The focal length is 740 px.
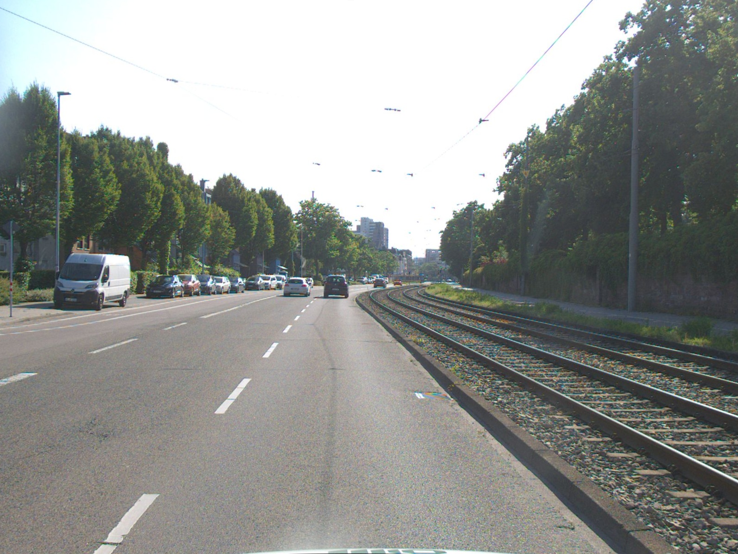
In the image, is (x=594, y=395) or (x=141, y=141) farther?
(x=141, y=141)

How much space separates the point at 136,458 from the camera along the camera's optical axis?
6.32 m

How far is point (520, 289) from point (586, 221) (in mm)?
7603

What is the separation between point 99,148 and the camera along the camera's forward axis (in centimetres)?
5124

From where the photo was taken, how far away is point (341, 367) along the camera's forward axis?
13122 millimetres

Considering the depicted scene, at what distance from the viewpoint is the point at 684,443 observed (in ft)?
25.2

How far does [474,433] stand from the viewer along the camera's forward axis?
7.71 metres

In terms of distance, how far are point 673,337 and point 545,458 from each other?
13691 millimetres

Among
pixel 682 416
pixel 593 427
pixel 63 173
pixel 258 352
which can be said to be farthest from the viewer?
pixel 63 173

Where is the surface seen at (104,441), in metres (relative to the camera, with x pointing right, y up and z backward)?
(-2.48, -1.47, -6.92)

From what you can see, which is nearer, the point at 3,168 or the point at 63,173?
the point at 3,168

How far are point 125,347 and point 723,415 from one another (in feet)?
38.3

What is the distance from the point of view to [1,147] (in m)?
35.9

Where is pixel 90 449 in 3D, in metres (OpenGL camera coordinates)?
(-2.47, -1.46, -6.55)

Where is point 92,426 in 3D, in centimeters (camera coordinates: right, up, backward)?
(-284, -146, -757)

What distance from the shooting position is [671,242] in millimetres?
29081

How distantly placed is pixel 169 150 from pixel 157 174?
14.9 ft

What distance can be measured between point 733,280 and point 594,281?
1331 cm

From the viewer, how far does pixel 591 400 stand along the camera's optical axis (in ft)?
34.1

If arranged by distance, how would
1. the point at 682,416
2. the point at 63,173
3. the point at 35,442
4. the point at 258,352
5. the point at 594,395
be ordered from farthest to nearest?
1. the point at 63,173
2. the point at 258,352
3. the point at 594,395
4. the point at 682,416
5. the point at 35,442

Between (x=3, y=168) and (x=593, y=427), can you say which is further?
(x=3, y=168)

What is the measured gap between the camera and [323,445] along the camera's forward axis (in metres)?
6.82

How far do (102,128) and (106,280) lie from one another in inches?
894
